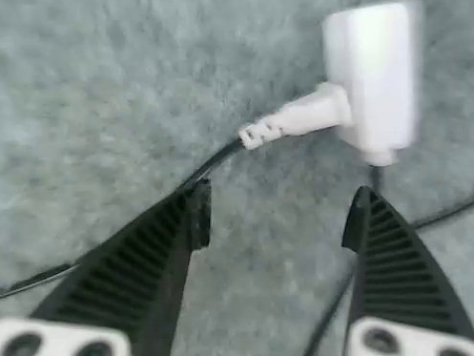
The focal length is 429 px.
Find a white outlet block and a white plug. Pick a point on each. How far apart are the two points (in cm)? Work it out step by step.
White outlet block: at (376, 74), depth ≈ 14.3 cm
White plug: at (299, 117), depth ≈ 14.7 cm
Gap in the image plane ≈ 2.9 cm
Depth gap = 14.7 − 14.3 = 0.4 cm
Total distance = √(gap in the image plane² + depth gap²) = √(2.9² + 0.4²) = 2.9 cm
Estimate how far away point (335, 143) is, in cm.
17.4
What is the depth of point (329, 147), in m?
0.174
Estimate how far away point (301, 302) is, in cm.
19.1
